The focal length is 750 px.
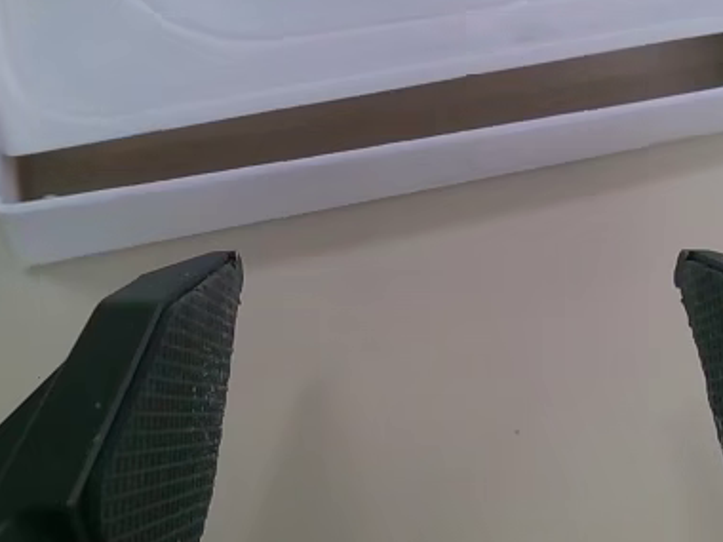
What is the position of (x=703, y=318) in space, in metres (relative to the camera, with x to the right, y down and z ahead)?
(0.044, 0.006, 0.095)

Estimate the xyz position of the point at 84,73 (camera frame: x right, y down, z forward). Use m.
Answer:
(-0.047, -0.034, 0.128)

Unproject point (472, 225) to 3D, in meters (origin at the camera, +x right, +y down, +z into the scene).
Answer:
(0.024, -0.010, 0.158)

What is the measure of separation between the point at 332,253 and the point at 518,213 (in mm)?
42

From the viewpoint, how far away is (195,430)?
0.271ft

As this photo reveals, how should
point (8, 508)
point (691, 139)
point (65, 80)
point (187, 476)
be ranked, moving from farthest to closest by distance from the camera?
point (691, 139) → point (65, 80) → point (187, 476) → point (8, 508)

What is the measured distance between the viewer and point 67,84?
128 millimetres

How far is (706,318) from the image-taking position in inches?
3.69

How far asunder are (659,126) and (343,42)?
76 mm

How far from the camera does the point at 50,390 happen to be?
66mm

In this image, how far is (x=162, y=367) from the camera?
72 mm

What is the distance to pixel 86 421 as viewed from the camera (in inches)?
2.47

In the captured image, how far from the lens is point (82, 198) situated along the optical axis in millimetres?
130

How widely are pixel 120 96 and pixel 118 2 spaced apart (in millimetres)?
18

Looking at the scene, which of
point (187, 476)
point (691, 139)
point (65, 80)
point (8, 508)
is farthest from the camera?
point (691, 139)

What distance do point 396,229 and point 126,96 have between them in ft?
0.19

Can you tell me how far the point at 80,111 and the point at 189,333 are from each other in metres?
0.06

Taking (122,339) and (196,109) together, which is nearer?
(122,339)

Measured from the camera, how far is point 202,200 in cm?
13.8

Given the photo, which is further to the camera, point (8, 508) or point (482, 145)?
point (482, 145)

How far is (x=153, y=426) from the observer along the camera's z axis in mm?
69

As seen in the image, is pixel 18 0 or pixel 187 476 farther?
pixel 18 0

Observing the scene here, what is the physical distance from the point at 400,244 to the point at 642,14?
69 millimetres
